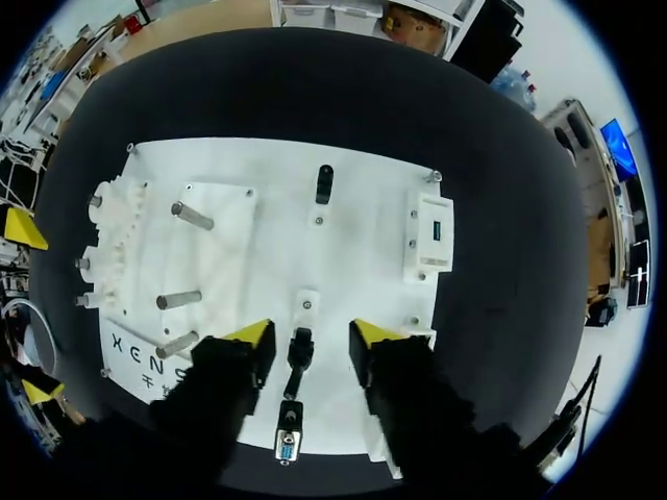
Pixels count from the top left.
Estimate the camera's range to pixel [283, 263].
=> 14.2 cm
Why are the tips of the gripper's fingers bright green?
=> They are yellow, not green.
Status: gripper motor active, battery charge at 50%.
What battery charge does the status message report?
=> 50%
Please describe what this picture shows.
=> A wide-angle view shows a two-fingered gripper above a white board fitted with metal pegs, white fixtures and connectors, resting on a dark surface in a cluttered workspace.
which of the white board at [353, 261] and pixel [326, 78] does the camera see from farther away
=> pixel [326, 78]
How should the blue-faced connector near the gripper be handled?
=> Grip its sides, avoiding the contacts.
